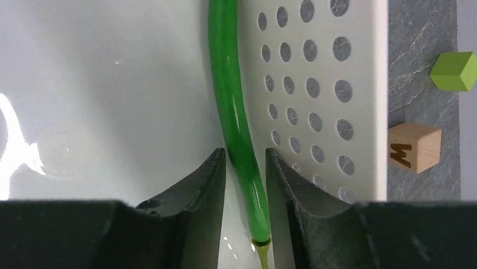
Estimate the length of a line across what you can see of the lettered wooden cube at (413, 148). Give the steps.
Actual span ≈ 4.1 cm
Edges: (413, 172), (415, 123)
Span in the image = √((415 − 413)² + (172 − 123)²) = 49 px
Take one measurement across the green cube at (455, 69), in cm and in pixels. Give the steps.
Actual span ≈ 3.4 cm
Edges: (455, 51), (455, 91)
Span in the image = 91 − 51 = 40 px
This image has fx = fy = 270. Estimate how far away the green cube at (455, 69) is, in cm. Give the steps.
Depth = focal length × actual span / span in the image = 270 × 3.4 / 40 = 22.9 cm
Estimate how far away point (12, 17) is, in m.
0.103
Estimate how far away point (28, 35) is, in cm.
10.6
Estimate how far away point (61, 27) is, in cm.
11.0
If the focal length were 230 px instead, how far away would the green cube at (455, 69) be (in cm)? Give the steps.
Depth = focal length × actual span / span in the image = 230 × 3.4 / 40 = 19.6 cm
